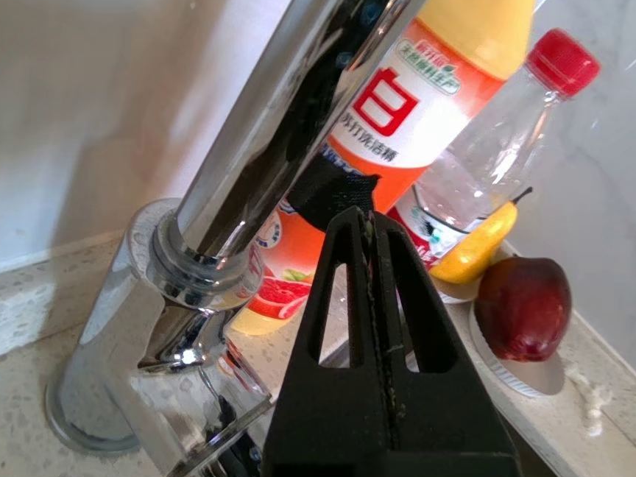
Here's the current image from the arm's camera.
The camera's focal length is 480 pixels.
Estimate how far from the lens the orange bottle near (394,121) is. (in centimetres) I'd say 17.8 centimetres.
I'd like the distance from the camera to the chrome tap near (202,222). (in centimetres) Estimated at 13.3 centimetres.
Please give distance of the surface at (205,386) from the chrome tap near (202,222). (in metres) Around 0.057 metres, point to point.
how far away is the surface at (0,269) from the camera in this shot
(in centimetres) Approximately 17.2 centimetres.
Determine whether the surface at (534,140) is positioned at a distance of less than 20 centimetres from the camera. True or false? false
